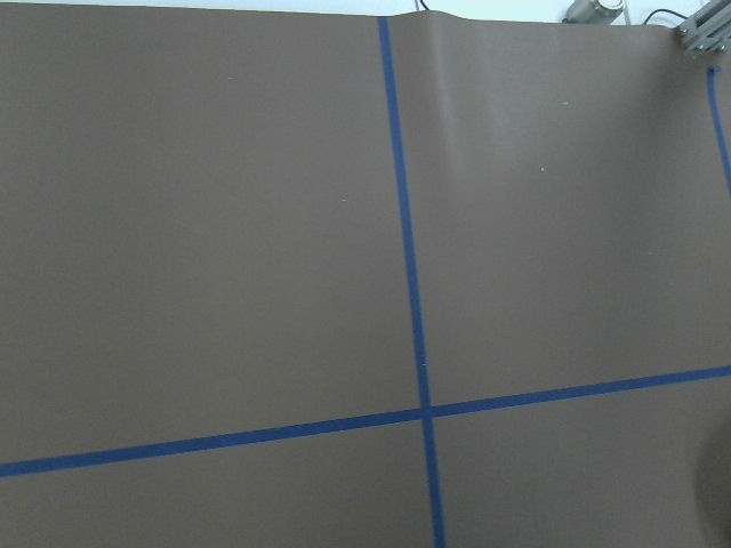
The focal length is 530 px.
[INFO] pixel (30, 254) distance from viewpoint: 17 inches
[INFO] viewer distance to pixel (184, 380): 17 inches
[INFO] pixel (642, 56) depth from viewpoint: 24 inches
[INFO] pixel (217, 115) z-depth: 19 inches
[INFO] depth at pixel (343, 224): 19 inches
